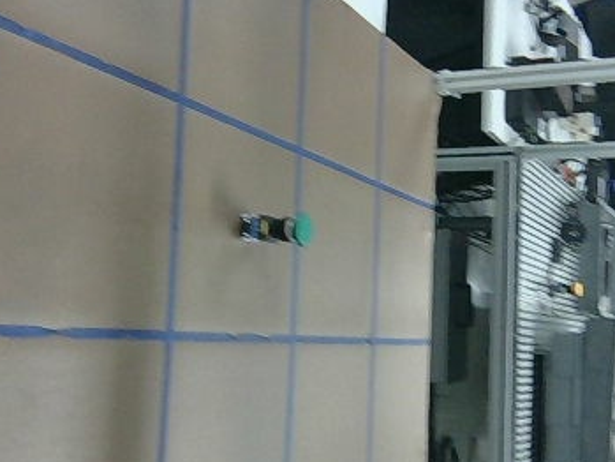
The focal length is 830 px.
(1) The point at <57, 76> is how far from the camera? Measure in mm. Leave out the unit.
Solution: 704
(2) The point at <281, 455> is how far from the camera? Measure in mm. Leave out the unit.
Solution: 1000
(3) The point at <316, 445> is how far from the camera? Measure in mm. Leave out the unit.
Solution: 1073
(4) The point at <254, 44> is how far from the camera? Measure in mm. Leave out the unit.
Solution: 950
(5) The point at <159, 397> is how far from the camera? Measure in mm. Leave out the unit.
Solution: 817
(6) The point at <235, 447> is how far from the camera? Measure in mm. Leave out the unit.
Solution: 920
